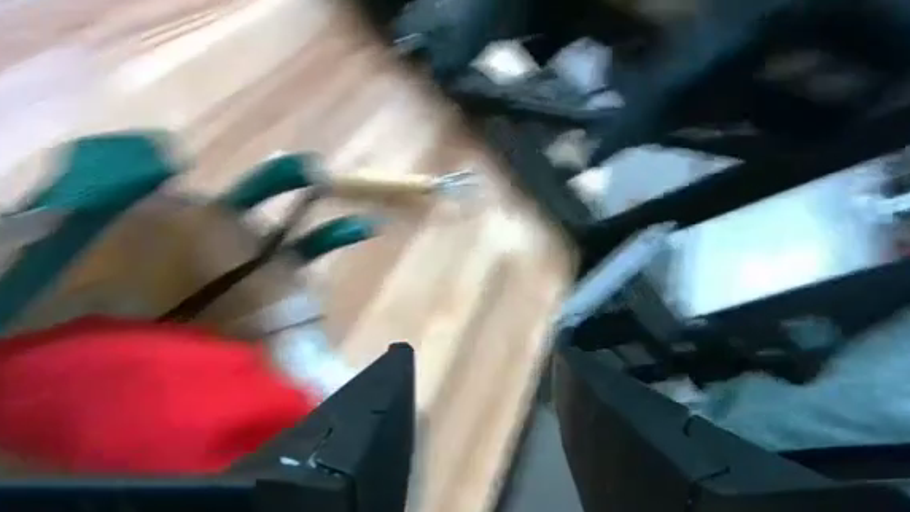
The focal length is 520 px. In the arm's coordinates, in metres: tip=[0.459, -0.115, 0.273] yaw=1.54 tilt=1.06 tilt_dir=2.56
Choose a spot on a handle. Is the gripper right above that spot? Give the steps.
Handle: pixel (344, 231)
Going straight down, the gripper lands at: (124, 486)
Offset right in the image ≈ 0.012 m
Offset up in the image ≈ 0.085 m
Image right, in the arm's axes = (cos(yaw), sin(yaw)) = (cos(1.54), sin(1.54)) = (0.031, 1.000)
Image up, in the arm's axes = (-sin(yaw), cos(yaw)) = (-1.000, 0.031)
Move = offset right × image right + offset up × image up = 0.012 × (0.031, 1.000) + 0.085 × (-1.000, 0.031) = (-0.085, 0.015) m
Target = tip + move = (0.459, -0.115) + (-0.085, 0.015) = (0.374, -0.100) m
Length of the move = √((-0.085)² + 0.015²) = 0.086 m
Lined up (within 0.02 m)? 0.086 ≥ 0.02, so no
